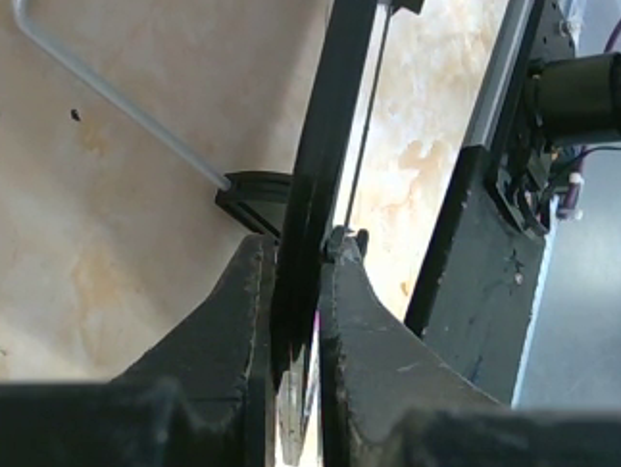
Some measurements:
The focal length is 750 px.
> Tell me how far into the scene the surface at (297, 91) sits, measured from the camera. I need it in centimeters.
33.5
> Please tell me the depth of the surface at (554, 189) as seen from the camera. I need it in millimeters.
565
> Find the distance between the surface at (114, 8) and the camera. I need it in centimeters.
25.4
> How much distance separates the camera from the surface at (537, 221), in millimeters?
530
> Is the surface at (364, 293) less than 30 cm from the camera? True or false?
true
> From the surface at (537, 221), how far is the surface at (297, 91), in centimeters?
26.1
